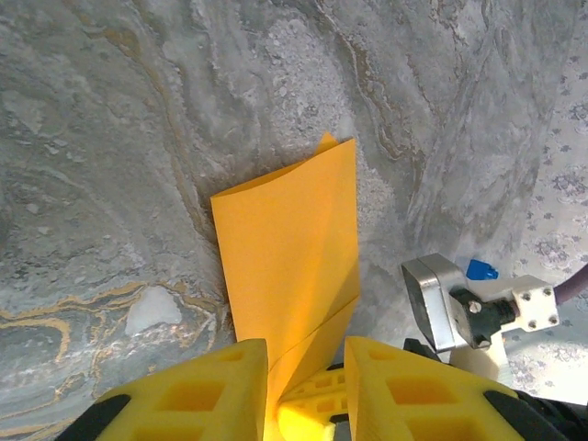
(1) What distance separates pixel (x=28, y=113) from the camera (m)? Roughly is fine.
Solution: roughly 0.09 m
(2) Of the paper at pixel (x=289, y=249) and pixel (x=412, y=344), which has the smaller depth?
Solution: the paper at pixel (x=289, y=249)
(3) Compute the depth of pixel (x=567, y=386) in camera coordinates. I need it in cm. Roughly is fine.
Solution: roughly 60 cm
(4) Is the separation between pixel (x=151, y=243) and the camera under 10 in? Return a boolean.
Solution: true
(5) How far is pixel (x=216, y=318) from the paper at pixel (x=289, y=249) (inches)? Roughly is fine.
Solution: roughly 2 in
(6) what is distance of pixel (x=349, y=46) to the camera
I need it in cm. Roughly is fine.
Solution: roughly 18 cm
